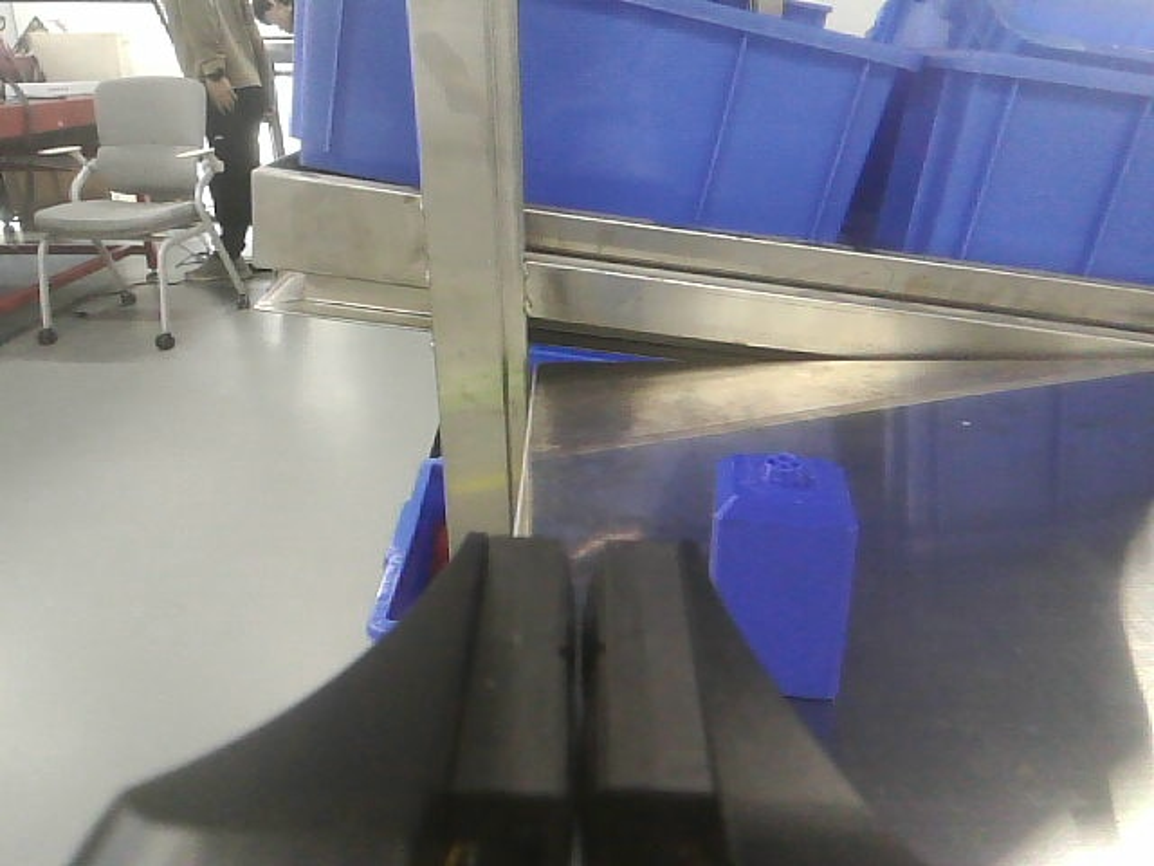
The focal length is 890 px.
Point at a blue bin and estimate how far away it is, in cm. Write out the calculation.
Location: (1023, 161)
Endpoints: (1014, 266), (1040, 60)
Apparent size = sqrt((1040 - 1014)**2 + (266 - 60)**2) = 208 px
Physical size ~ 14.8 cm
Distance from the camera = focal length * physical size / apparent size = 890 * 14.8 / 208 = 63.3 cm
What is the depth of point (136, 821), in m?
0.057
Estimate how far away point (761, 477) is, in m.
0.307
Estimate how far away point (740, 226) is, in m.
0.724
